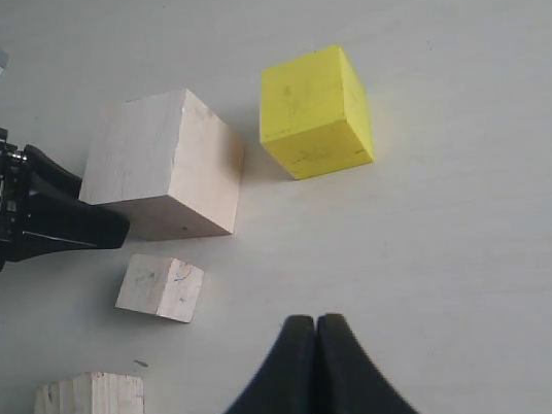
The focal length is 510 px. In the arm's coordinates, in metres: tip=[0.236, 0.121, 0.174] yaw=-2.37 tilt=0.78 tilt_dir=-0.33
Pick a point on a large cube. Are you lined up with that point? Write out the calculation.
Large cube: pixel (165, 160)
Where the gripper would land, going straight down: (445, 373)
Gap right in the image ~ -0.158 m
Gap up in the image ~ 0.130 m
Image right, in the arm's axes = (cos(yaw), sin(yaw)) = (cos(-2.37), sin(-2.37)) = (-0.717, -0.697)
Image up, in the arm's axes = (-sin(yaw), cos(yaw)) = (0.697, -0.717)
Move = gap right * image right + gap up * image up = -0.158 * (-0.717, -0.697) + 0.130 * (0.697, -0.717) = (0.204, 0.017) m
New position = tip + move = (0.236, 0.121) + (0.204, 0.017) = (0.440, 0.138) m
Length of the move = sqrt(0.204**2 + 0.017**2) = 0.205 m
Lined up (within 0.02 m)? 0.205 >= 0.02, so no
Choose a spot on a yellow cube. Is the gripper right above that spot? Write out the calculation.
Yellow cube: pixel (314, 107)
Where the gripper would land, going straight down: (445, 373)
Gap right in the image ~ -0.063 m
Gap up in the image ~ 0.160 m
Image right, in the arm's axes = (cos(yaw), sin(yaw)) = (cos(-2.37), sin(-2.37)) = (-0.717, -0.697)
Image up, in the arm's axes = (-sin(yaw), cos(yaw)) = (0.697, -0.717)
Move = gap right * image right + gap up * image up = -0.063 * (-0.717, -0.697) + 0.160 * (0.697, -0.717) = (0.157, -0.071) m
New position = tip + move = (0.236, 0.121) + (0.157, -0.071) = (0.393, 0.050) m
Length of the move = sqrt(0.157**2 + (-0.071)**2) = 0.172 m
Lined up (within 0.02 m)? 0.172 >= 0.02, so no
